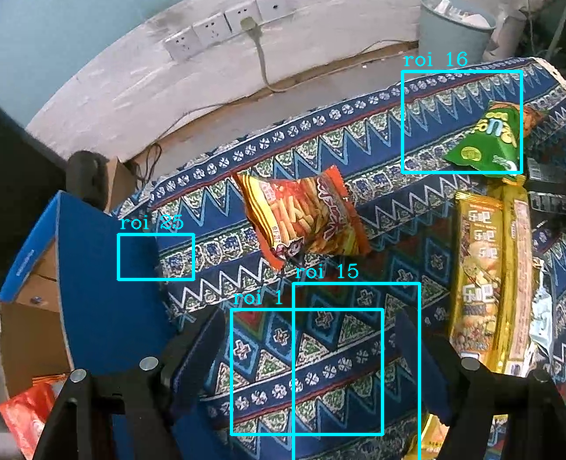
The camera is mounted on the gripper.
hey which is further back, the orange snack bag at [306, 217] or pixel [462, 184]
pixel [462, 184]
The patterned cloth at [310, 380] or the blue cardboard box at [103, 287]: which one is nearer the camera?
the blue cardboard box
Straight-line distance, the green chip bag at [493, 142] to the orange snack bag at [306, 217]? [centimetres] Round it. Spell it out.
seventeen centimetres
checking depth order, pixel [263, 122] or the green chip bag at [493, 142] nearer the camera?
the green chip bag at [493, 142]
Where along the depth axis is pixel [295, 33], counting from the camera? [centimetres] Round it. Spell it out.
sixty-two centimetres
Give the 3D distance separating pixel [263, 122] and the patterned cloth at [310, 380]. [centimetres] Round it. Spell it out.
seventy-two centimetres
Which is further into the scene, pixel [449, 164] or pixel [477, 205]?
pixel [449, 164]
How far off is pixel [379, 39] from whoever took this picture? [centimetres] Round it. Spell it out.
sixty-nine centimetres
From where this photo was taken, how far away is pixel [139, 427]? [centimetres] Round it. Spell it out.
five centimetres
